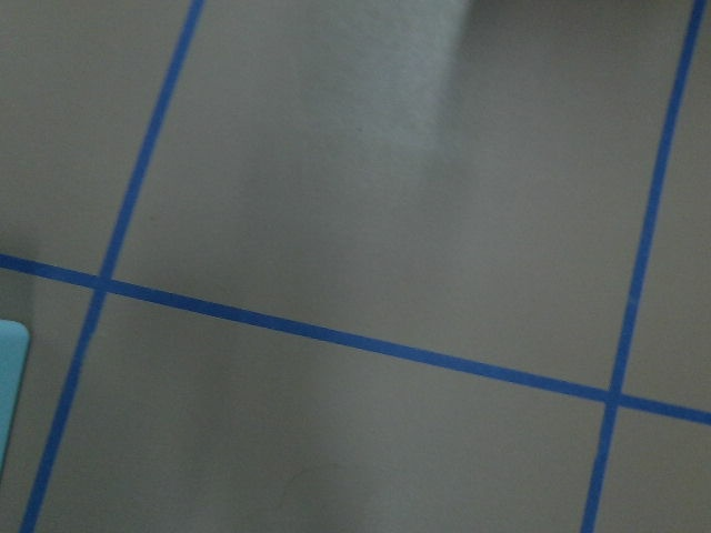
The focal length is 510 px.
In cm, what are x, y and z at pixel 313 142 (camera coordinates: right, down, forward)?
(-3.2, -9.3, 39.2)

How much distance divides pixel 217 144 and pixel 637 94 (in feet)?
1.08

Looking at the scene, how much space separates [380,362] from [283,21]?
0.27 m

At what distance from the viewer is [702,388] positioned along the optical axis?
0.39m

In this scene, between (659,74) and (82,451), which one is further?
(659,74)

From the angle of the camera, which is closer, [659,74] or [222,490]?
[222,490]

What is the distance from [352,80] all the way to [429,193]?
0.349 feet

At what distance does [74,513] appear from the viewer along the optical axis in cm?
36.7

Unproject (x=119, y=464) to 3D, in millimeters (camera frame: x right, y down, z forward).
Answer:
(-171, 145, 370)

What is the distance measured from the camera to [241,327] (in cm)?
38.0

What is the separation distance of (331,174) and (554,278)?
187mm

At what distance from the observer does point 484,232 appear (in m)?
0.39

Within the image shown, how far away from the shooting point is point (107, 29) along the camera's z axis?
395 mm

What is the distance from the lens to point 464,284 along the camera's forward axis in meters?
0.39

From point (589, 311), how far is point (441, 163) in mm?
159

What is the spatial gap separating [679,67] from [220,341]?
16.41 inches

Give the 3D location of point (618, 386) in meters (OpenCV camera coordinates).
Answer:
(0.198, 0.092, 0.386)

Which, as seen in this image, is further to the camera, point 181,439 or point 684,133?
point 684,133

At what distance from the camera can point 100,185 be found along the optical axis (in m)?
0.39

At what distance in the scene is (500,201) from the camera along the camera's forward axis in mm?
393

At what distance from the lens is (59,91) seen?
15.34 inches
